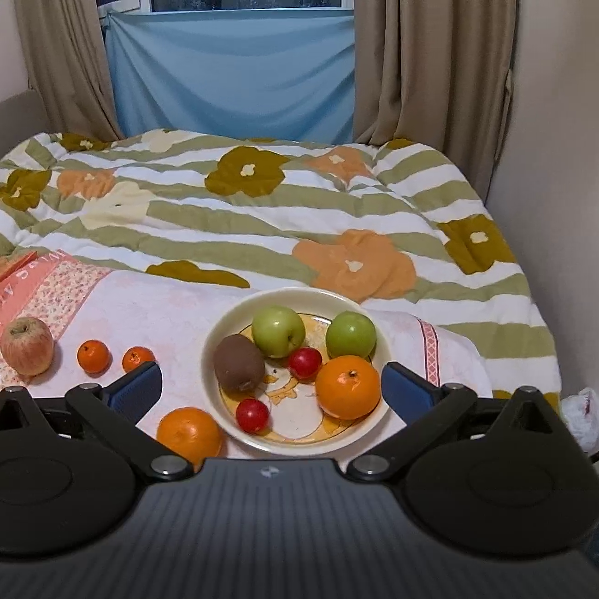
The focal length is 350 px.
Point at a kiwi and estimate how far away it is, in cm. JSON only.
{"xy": [239, 363], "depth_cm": 31.5}
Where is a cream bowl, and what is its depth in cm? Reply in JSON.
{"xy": [296, 293], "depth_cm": 39.3}
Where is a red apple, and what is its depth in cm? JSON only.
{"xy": [27, 353], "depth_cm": 30.7}
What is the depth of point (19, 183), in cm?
97.6
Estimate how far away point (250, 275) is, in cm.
72.0
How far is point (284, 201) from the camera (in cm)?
87.2
